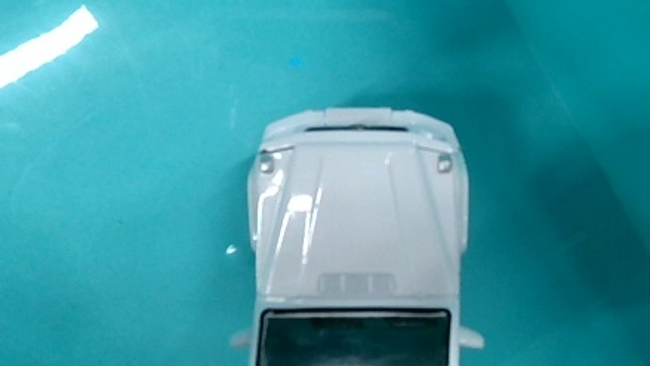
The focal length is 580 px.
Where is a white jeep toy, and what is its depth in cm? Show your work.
Position in the image: (359, 191)
Endpoints: (252, 243), (465, 243)
Size in pixels = 465 − 252 = 213 px
True size ≈ 5.0 cm
Depth = focal length × true size / size in pixels = 580 × 5.0 / 213 = 13.6 cm
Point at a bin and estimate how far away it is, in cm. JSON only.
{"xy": [625, 20], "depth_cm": 12.1}
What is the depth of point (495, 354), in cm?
20.2
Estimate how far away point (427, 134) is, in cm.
13.6
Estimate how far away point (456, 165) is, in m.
0.14
